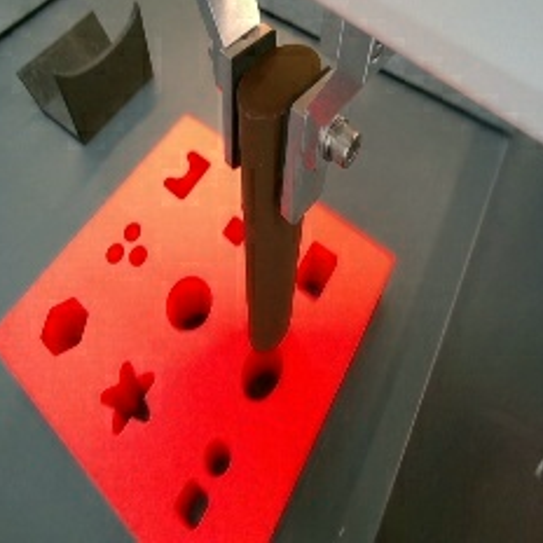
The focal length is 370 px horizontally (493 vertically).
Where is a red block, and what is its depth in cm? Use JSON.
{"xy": [162, 399], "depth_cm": 25.2}
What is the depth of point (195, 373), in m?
0.259
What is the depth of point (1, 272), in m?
0.357
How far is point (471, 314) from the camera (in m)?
0.295
